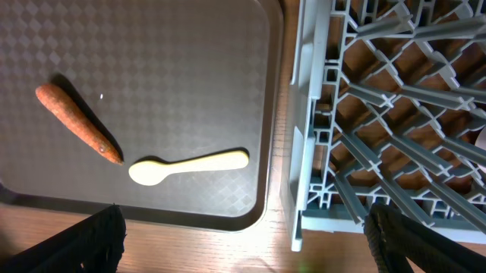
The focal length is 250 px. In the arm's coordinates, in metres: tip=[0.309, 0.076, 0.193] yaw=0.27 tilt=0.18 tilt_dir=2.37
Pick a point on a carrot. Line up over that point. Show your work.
Carrot: at (77, 124)
Spot straight below the gripper: (258, 119)
Error right in the image ≈ -0.214 m
Error up in the image ≈ -0.007 m
Image right, in the arm's axes = (cos(yaw), sin(yaw)) = (cos(0.27), sin(0.27)) = (0.964, 0.267)
Image up, in the arm's axes = (-sin(yaw), cos(yaw)) = (-0.267, 0.964)
Move = error right × image right + error up × image up = -0.214 × (0.964, 0.267) + (-0.007) × (-0.267, 0.964) = (-0.204, -0.064) m
Goal = tip + move = (0.309, 0.076) + (-0.204, -0.064) = (0.105, 0.012) m
Length of the move = √((-0.204)² + (-0.064)²) = 0.214 m
Lined up before the move (within 0.02 m)? 0.214 ≥ 0.02, so no
